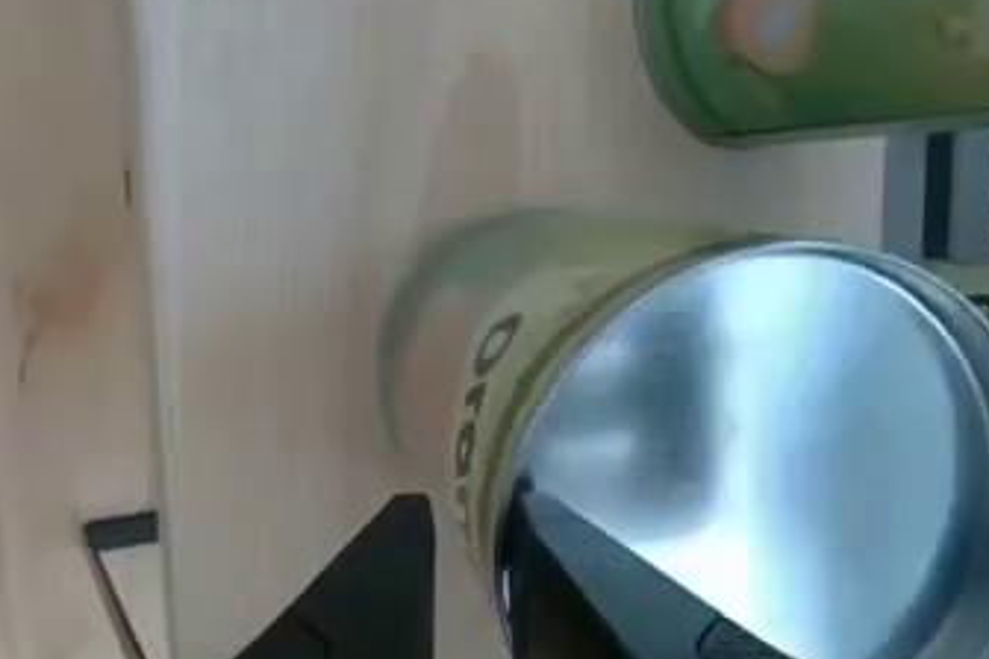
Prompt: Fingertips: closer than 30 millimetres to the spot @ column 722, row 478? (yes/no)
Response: no

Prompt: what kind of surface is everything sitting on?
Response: a light wooden surface

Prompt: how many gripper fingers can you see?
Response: two

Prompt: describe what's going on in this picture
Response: a dark gripper is reaching in from the bottom, with one finger over the rim of an open metal container that has a pale yellowish outside with dark lettering. the shiny inside of the container looks empty. a green container is partly visible at the top right, and pale wood fills most of the background.

